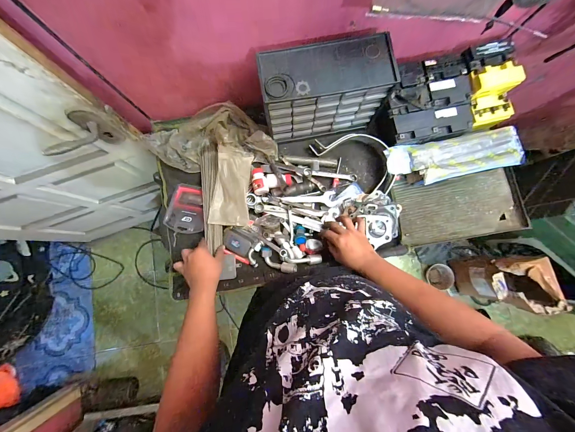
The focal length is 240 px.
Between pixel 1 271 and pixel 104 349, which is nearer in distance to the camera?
pixel 1 271

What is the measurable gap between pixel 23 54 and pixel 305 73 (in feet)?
1.58

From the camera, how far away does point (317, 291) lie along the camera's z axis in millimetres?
377

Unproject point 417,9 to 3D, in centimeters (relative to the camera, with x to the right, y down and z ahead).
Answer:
(22.6, -35.8, 42.1)

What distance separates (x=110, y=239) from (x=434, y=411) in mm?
1650

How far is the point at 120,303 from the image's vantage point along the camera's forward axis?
1376 mm

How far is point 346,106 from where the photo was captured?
588 millimetres

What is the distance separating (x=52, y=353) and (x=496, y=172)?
2.11 metres

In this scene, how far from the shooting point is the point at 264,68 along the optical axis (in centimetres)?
52.1

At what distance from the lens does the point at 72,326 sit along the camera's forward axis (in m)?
1.34

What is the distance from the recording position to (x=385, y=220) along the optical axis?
25.74 inches

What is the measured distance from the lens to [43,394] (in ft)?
4.05

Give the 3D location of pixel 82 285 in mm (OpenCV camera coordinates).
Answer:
(-1195, 402, 1412)

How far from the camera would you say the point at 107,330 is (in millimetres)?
1333

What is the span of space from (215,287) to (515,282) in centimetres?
120.4

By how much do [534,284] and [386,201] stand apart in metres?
0.85

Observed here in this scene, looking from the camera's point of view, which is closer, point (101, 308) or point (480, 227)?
point (480, 227)

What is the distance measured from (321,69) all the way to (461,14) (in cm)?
25.8

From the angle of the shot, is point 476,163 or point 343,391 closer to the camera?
point 343,391

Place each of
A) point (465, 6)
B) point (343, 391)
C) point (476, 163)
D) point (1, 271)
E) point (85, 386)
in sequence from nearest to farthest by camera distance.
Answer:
point (343, 391) < point (465, 6) < point (476, 163) < point (1, 271) < point (85, 386)

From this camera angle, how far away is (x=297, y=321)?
0.33 metres

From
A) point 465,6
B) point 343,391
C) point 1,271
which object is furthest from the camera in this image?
point 1,271

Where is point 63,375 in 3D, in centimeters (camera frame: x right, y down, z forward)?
(-117.9, 83.5, 127.5)
